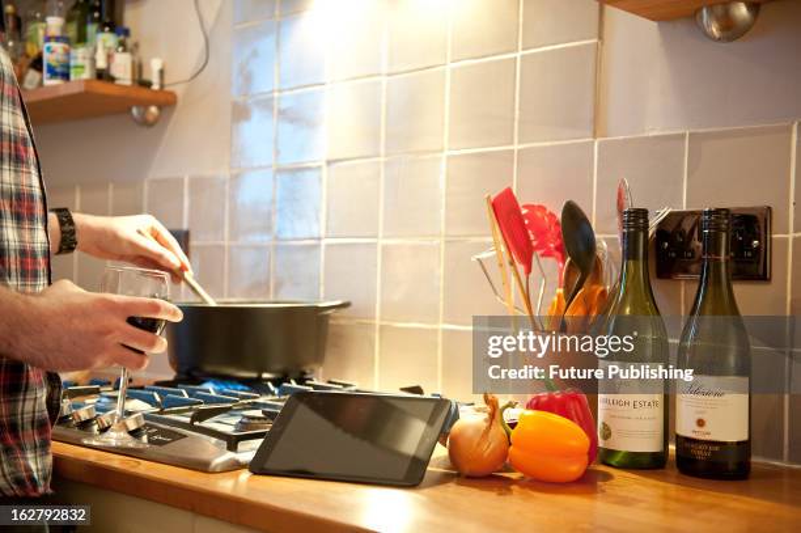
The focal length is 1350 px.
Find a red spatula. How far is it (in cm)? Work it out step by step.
Position in the image: (516, 240)
Edge pixels: (504, 189), (535, 328)
Size in the image = sqrt((535 - 504)^2 + (328 - 189)^2) = 142 px
Physical size: about 17.7 cm
Distance = focal length * physical size / size in the image = 1350 * 17.7 / 142 = 168.3 cm
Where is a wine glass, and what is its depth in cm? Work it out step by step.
Position in the image: (152, 325)
Edge pixels: (115, 447), (140, 269)
Size in the image = sqrt((140 - 115)^2 + (447 - 269)^2) = 180 px
Physical size: about 20.8 cm
Distance = focal length * physical size / size in the image = 1350 * 20.8 / 180 = 156.0 cm
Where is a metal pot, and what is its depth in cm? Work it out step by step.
Position in the image: (250, 338)
Edge pixels: (169, 346), (350, 304)
Size in the image = sqrt((350 - 169)^2 + (346 - 304)^2) = 186 px
Physical size: about 26.0 cm
Distance = focal length * physical size / size in the image = 1350 * 26.0 / 186 = 188.7 cm
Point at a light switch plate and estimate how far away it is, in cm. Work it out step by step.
Position in the image: (690, 244)
Edge pixels: (656, 248), (770, 241)
Size in the image = sqrt((770 - 656)^2 + (248 - 241)^2) = 114 px
Physical size: about 14.0 cm
Distance = focal length * physical size / size in the image = 1350 * 14.0 / 114 = 165.8 cm
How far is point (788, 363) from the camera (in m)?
1.59
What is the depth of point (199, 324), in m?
1.88
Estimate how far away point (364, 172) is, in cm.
205.0
